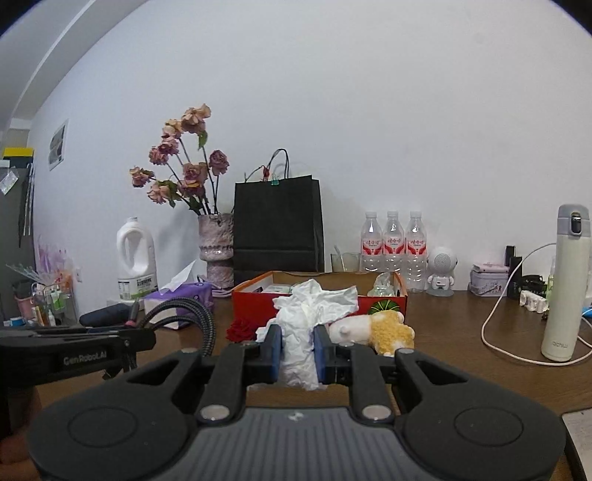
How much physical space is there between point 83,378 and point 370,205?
78.8 centimetres

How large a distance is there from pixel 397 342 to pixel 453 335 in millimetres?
170

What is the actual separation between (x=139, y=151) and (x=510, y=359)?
1.455m

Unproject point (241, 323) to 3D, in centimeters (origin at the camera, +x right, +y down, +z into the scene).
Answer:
(-9.7, 9.9, 46.3)

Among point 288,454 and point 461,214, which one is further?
point 461,214

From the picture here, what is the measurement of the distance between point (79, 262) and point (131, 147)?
863mm

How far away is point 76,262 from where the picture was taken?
1373 millimetres

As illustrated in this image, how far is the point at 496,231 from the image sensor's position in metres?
0.642

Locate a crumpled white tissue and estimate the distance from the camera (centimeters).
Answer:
(315, 307), 15.3 centimeters

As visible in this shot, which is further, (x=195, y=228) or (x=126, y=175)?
(x=126, y=175)

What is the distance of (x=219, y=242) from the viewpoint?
2.687 ft

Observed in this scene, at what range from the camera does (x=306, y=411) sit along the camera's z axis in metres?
0.057

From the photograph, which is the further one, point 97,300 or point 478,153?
point 97,300

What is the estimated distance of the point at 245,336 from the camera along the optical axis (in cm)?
43.8

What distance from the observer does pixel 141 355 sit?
38.1 cm

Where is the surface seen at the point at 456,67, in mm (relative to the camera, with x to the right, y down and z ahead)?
(500, -626, 581)

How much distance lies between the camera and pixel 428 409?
0.053 m

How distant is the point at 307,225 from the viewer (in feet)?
2.367

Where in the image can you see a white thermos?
(566, 285)
